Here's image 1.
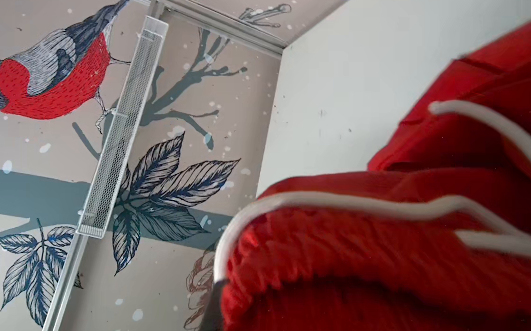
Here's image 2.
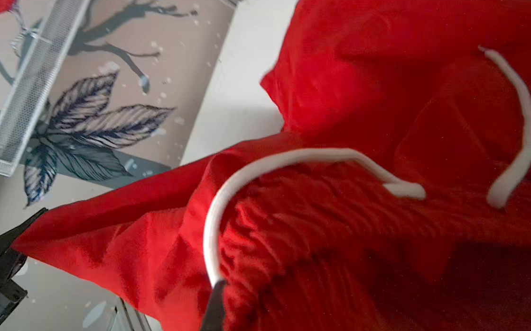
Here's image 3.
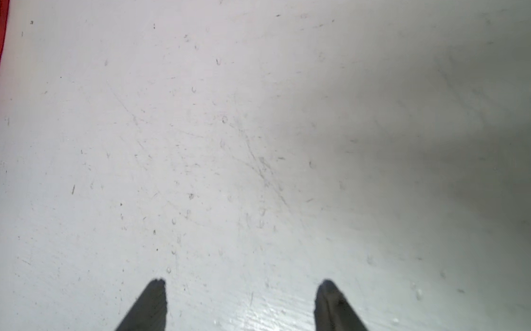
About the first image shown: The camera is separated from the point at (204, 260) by 0.816 m.
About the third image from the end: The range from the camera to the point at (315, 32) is 0.703 m.
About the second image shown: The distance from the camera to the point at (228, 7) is 0.817 m.
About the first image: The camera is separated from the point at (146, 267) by 0.760 m.
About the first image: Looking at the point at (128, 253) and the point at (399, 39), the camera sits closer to the point at (399, 39).
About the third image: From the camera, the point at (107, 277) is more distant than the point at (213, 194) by 0.054 m.
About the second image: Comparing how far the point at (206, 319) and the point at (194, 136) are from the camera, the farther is the point at (194, 136).
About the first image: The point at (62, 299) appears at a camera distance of 0.664 m.
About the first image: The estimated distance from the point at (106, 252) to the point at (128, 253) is 0.046 m.
